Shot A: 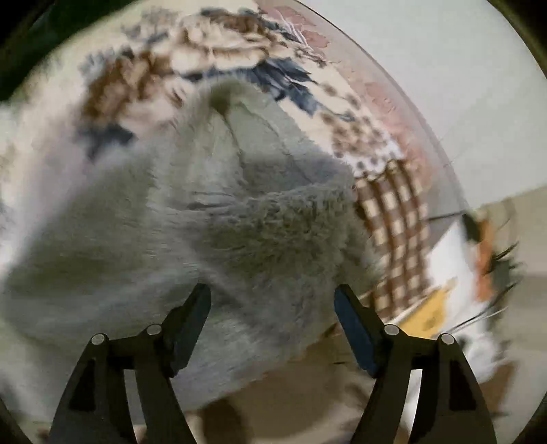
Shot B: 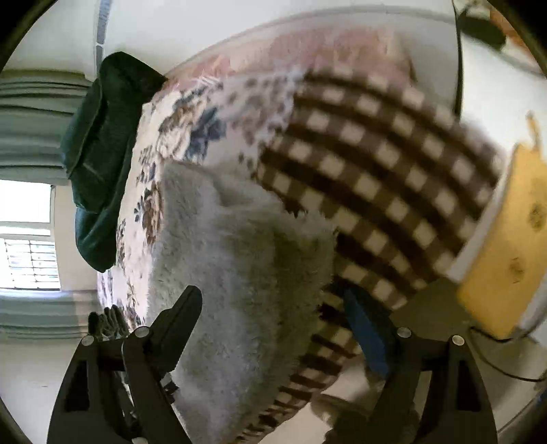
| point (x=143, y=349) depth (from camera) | 0.06 metres |
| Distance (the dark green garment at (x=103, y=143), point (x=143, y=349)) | 0.88 metres |
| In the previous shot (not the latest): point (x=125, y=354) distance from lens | 0.05 metres |
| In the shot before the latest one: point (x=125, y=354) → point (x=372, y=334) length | 0.09 metres |
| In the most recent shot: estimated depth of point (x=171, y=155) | 0.39 metres |
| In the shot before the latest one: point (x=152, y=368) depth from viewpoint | 0.05 metres |
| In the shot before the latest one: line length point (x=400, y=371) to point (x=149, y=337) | 0.09 metres |
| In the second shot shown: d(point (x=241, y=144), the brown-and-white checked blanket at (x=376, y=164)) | 0.17 metres |
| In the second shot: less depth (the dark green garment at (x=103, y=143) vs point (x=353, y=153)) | point (x=353, y=153) |
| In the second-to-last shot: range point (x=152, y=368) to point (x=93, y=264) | 0.09 metres |
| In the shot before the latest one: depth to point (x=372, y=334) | 0.07 metres |
